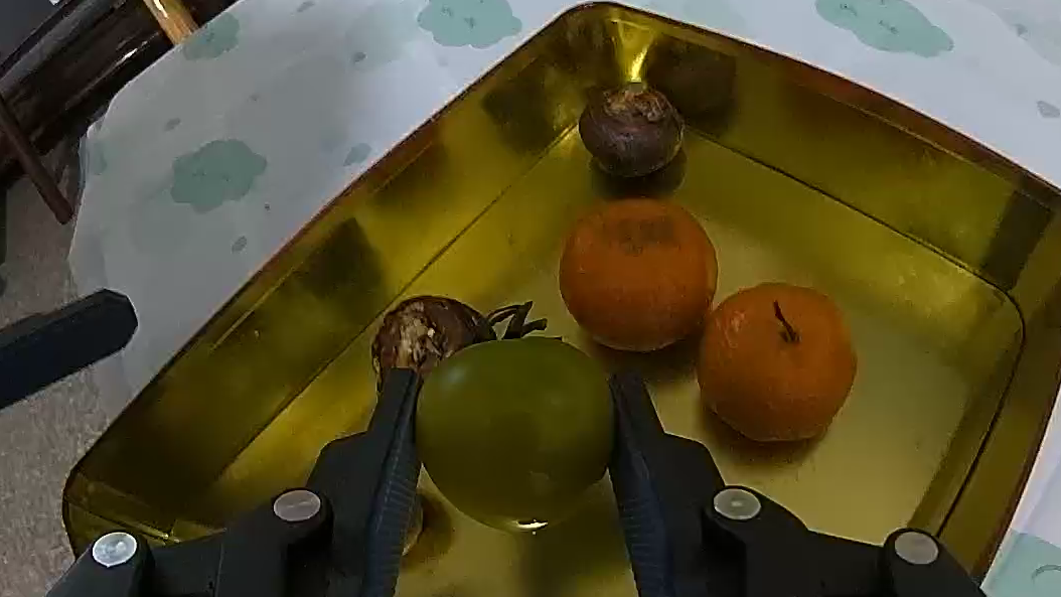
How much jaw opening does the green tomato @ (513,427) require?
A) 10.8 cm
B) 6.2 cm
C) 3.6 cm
C
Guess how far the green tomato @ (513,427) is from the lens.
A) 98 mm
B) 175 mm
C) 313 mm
A
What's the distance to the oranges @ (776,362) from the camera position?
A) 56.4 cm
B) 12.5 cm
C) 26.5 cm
B
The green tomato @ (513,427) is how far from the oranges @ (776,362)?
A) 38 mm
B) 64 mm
B
